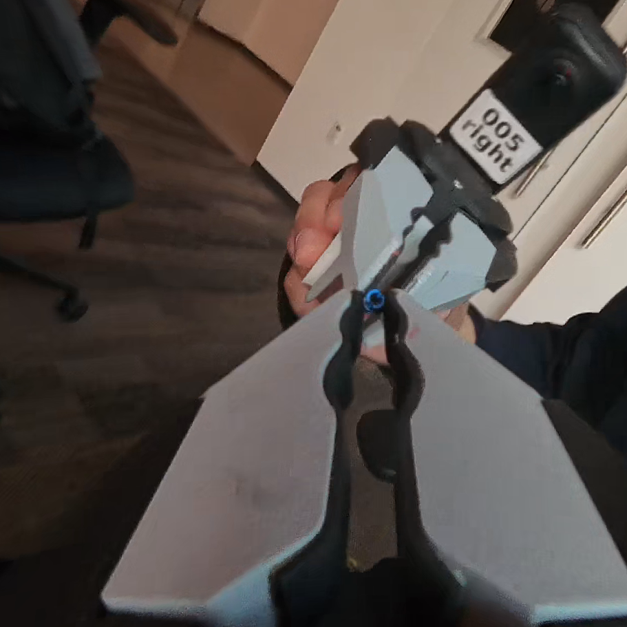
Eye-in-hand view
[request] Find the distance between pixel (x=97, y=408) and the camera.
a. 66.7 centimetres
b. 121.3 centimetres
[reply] b
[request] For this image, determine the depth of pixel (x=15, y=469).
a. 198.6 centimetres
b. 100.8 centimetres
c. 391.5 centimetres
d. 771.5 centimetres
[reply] b
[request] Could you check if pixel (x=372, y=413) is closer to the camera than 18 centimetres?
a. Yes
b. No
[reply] b
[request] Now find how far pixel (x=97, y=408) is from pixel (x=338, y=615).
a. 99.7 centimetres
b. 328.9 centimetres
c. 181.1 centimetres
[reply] a
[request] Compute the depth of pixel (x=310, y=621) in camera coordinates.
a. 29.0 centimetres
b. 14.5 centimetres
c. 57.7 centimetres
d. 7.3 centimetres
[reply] d
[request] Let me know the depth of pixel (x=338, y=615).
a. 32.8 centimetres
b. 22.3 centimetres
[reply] a
